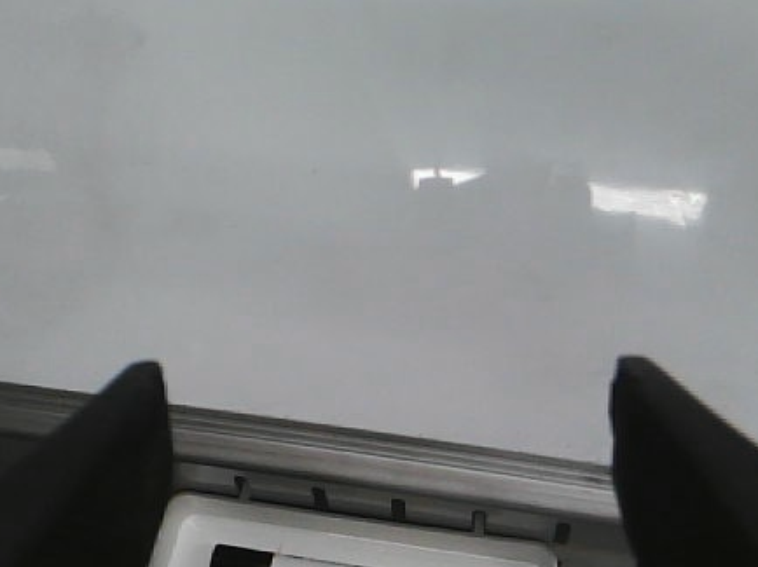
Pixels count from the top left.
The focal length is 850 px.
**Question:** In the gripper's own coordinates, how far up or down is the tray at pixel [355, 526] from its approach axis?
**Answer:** It's 0.239 m down in the gripper's frame.

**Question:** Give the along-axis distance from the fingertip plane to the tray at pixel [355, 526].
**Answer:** The tray at pixel [355, 526]: 0.244 m.

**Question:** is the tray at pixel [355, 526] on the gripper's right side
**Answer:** no

